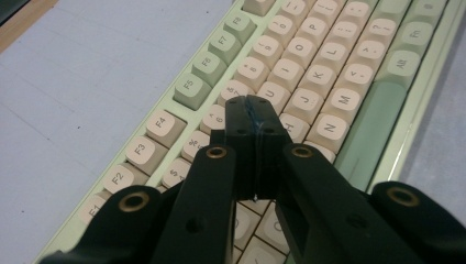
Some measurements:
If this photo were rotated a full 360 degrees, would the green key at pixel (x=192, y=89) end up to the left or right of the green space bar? left
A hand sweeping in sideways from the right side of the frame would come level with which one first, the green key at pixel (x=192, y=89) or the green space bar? the green space bar
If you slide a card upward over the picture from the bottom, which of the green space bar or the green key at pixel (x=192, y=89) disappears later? the green key
